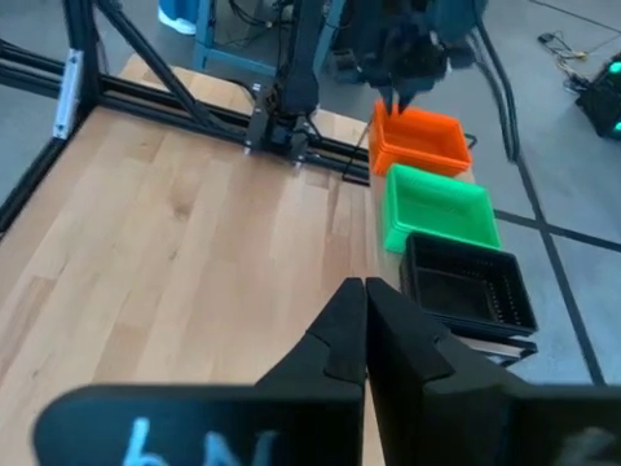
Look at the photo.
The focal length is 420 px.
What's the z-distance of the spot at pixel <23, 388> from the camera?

That's 499 millimeters.

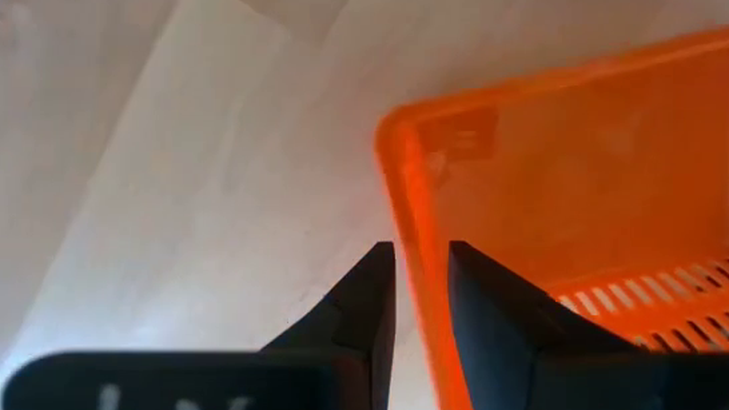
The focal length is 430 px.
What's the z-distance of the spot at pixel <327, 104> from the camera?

That's 160 millimeters.

